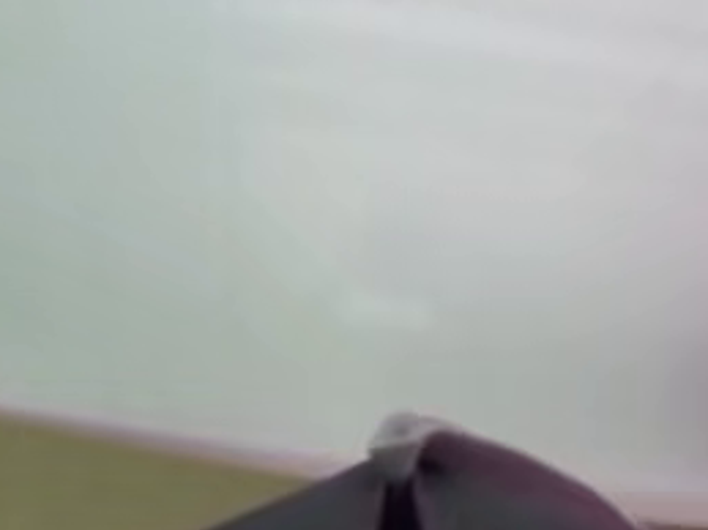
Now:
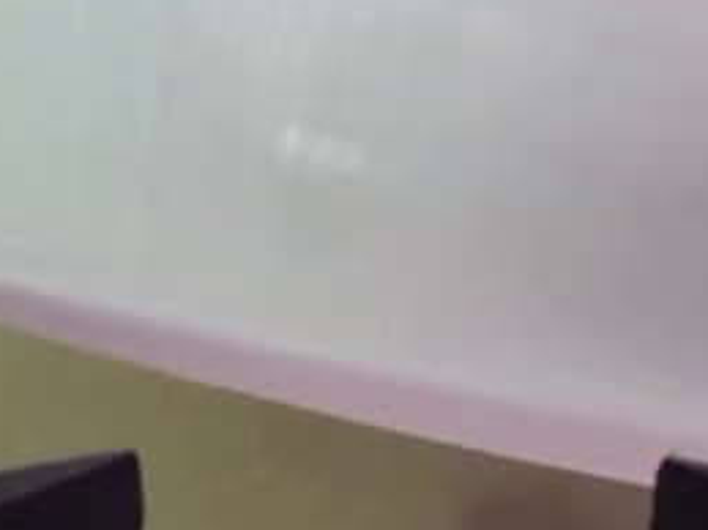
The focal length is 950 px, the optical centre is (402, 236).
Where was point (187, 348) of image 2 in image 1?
[263, 455]
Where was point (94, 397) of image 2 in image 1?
[218, 481]
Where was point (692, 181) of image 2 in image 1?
[479, 350]
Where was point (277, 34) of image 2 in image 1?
[284, 310]
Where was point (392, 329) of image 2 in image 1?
[363, 435]
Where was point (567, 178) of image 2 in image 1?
[421, 356]
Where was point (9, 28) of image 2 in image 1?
[169, 314]
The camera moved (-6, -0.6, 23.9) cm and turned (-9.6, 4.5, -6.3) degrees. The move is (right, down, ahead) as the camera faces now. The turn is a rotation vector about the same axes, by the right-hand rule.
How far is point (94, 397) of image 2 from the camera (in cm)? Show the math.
Match in image 1: (218, 481)
Lens distortion: too large to triangulate
Estimated depth: about 22.5 cm
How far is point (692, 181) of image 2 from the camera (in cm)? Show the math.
Match in image 1: (479, 350)
Lens distortion: too large to triangulate
Estimated depth: about 18.9 cm
